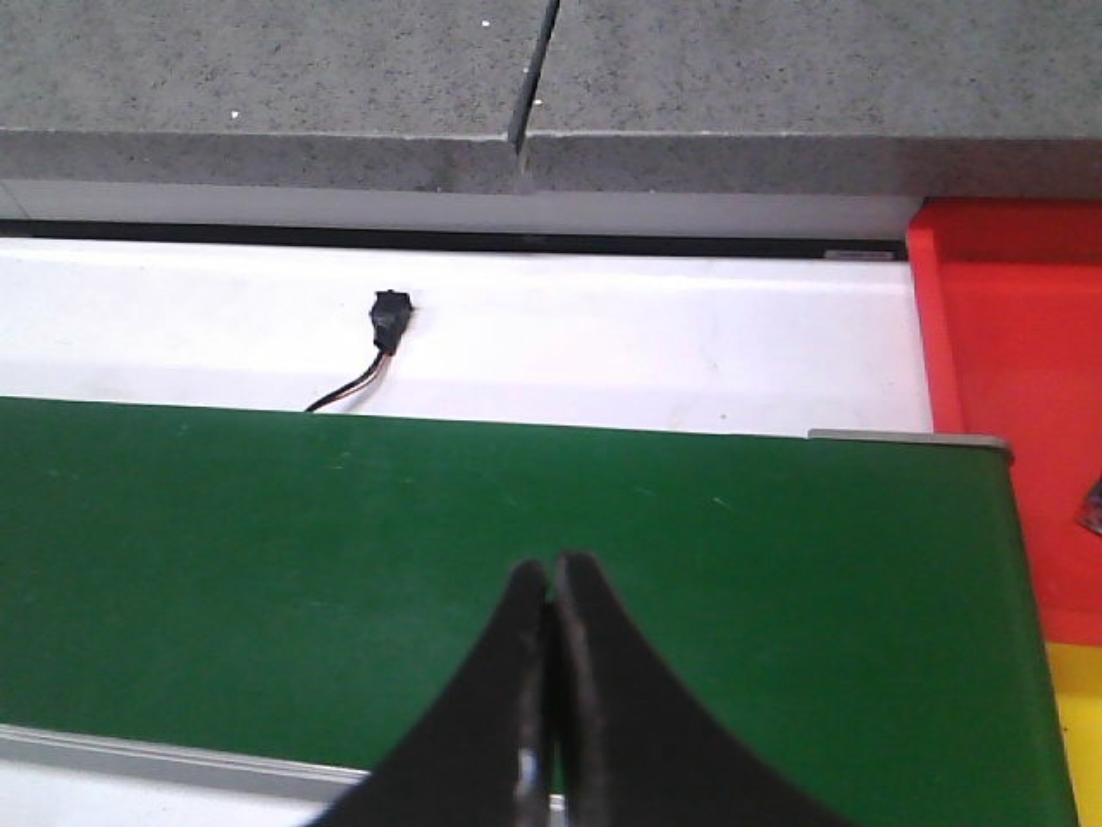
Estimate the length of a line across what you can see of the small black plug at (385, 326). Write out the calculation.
Real size ≈ 3.5 cm
Edge pixels: (378, 347), (398, 294)
Size in the image = √((398 - 378)² + (347 - 294)²) = 57 px
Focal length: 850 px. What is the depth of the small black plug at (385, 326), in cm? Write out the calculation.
Depth = focal length · real size / size in the image = 850 · 3.5 / 57 = 52.2 cm
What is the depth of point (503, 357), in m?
0.490
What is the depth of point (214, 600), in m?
0.342
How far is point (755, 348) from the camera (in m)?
0.473
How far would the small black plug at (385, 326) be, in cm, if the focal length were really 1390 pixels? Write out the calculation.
Depth = focal length · real size / size in the image = 1390 · 3.5 / 57 = 85.4 cm
